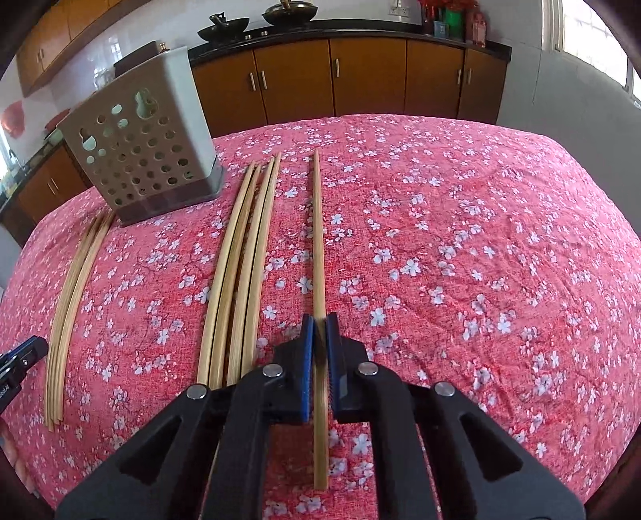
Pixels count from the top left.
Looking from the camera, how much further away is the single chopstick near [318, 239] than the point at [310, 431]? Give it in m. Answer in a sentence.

In this image, the single chopstick near [318, 239] is behind the point at [310, 431] by roughly 0.066 m.

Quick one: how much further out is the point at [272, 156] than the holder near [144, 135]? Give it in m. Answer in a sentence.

Seen from the camera, the point at [272, 156] lies further off than the holder near [144, 135] by about 0.101 m.

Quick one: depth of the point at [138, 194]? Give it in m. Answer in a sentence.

As far as I can tell, the point at [138, 194] is 0.181 m from the camera.

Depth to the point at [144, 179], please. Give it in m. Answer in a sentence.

In this image, the depth of the point at [144, 179] is roughly 0.171 m.

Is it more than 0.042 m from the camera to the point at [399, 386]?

yes

